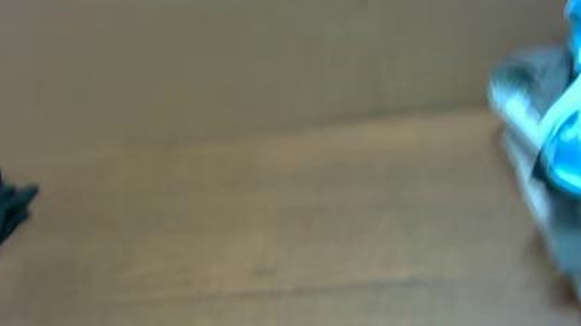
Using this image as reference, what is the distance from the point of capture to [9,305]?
544mm

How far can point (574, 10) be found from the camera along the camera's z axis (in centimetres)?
41.2

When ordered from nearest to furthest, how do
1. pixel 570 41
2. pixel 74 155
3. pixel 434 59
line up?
pixel 570 41 → pixel 434 59 → pixel 74 155

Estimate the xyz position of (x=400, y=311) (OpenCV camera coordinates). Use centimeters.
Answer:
(9.7, 13.1, 39.9)

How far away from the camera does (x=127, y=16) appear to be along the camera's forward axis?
0.611 m

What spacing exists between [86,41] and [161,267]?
350 millimetres

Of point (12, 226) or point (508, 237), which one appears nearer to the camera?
point (508, 237)

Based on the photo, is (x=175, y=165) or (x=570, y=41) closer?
(x=570, y=41)

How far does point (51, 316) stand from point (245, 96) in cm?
37.7

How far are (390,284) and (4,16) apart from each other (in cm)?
64.1

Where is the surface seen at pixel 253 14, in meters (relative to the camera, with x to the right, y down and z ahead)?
(-0.045, -0.181, 0.572)

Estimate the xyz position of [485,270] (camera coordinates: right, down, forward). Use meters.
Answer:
(0.174, 0.096, 0.408)

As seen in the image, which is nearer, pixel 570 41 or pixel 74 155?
pixel 570 41

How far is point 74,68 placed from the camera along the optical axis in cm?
69.3

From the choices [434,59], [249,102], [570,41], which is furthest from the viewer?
[249,102]

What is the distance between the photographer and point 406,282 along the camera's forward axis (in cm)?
42.0

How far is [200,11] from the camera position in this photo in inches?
23.00

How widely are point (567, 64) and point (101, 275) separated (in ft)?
1.775

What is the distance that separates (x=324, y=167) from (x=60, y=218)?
40.0 cm

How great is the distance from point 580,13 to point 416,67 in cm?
19.3

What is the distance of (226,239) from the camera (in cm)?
53.0

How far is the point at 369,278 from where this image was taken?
0.435 m

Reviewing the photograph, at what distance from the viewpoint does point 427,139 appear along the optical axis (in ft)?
1.863
